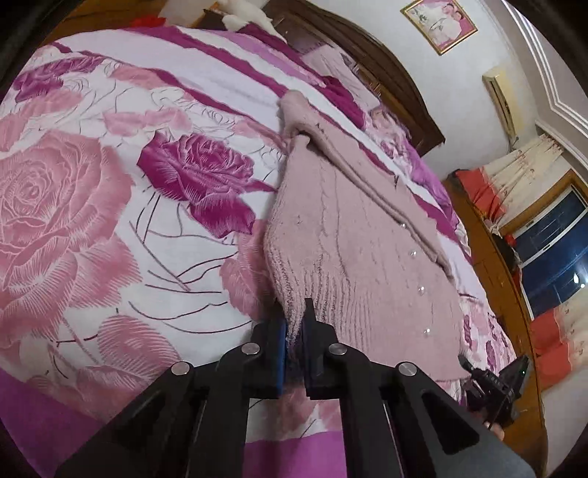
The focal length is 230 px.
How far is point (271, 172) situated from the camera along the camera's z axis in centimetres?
18.0

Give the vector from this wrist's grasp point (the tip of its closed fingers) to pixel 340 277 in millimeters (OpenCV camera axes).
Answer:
(33, -13, 24)

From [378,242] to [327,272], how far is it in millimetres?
112

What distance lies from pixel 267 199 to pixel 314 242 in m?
0.04

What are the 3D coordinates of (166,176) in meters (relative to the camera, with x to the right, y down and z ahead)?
(-0.071, -0.039, 0.108)

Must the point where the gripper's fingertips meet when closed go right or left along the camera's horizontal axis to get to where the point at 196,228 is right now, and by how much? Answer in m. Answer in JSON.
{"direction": "left", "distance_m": 0.049}

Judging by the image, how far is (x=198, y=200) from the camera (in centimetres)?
11.6

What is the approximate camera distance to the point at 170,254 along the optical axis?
92 millimetres

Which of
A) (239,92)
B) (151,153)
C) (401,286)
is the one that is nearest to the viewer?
(151,153)

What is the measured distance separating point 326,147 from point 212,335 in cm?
24.7

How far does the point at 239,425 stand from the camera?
4.4 centimetres

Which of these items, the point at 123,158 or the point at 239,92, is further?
the point at 239,92

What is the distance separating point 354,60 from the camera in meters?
1.34

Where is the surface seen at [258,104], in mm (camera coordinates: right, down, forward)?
(-48, -191, 262)

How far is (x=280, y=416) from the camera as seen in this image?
0.280ft

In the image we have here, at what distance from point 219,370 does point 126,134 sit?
0.14 meters

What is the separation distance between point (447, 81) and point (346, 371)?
2.48 m

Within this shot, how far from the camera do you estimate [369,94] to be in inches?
55.89

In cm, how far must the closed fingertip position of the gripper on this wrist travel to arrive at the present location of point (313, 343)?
4.8

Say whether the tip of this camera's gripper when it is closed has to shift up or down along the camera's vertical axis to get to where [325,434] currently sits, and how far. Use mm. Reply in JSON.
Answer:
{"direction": "down", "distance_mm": 69}

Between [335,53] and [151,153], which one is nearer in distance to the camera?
[151,153]

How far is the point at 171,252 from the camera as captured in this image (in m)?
0.09

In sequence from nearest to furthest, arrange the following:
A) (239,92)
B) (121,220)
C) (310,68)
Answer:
(121,220) < (239,92) < (310,68)

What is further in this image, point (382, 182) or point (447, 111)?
point (447, 111)

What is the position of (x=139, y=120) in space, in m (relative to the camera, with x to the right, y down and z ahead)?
(-0.108, -0.088, 0.112)

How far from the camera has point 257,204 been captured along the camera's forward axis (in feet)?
0.49

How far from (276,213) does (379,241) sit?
5.33 inches
